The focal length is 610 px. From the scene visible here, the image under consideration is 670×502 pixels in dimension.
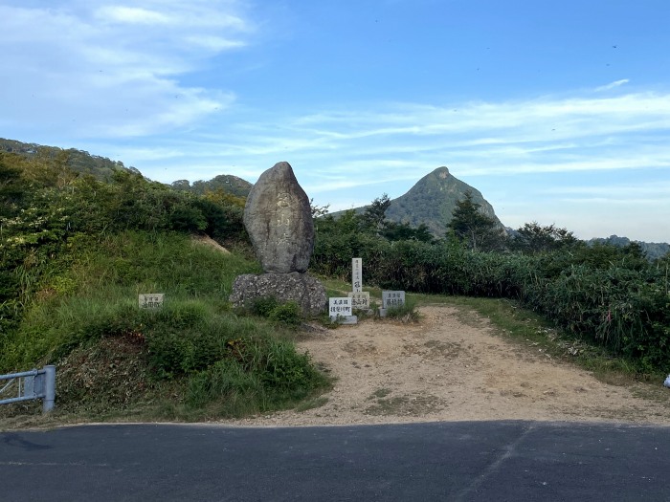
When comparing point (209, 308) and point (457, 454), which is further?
point (209, 308)

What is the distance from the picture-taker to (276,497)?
4.90 metres

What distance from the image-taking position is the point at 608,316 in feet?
32.5

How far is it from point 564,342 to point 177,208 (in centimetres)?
1164

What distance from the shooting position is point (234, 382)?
864cm

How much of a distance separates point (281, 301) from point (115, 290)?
3.82 m

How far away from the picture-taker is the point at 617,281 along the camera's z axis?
1076 cm

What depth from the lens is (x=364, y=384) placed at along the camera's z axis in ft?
30.8

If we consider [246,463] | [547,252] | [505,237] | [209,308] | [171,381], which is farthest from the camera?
[505,237]

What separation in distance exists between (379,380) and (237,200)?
68.6ft

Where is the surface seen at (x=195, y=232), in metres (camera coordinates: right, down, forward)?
(-4.32, -0.56, 18.80)

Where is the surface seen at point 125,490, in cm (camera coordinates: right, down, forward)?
(-180, 206, 522)

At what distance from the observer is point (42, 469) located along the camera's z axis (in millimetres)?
5902

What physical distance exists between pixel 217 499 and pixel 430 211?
63133mm

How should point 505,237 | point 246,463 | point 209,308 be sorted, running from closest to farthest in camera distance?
point 246,463 < point 209,308 < point 505,237

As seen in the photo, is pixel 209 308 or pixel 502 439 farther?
pixel 209 308

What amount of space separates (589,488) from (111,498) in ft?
12.9

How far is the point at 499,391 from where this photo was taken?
8.87m

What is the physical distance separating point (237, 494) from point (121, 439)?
2688 millimetres

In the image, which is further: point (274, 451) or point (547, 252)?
point (547, 252)

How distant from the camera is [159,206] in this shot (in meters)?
17.8

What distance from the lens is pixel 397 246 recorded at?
1905cm

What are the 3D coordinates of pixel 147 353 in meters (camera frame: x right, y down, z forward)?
(-2.89, 1.58, 9.34)
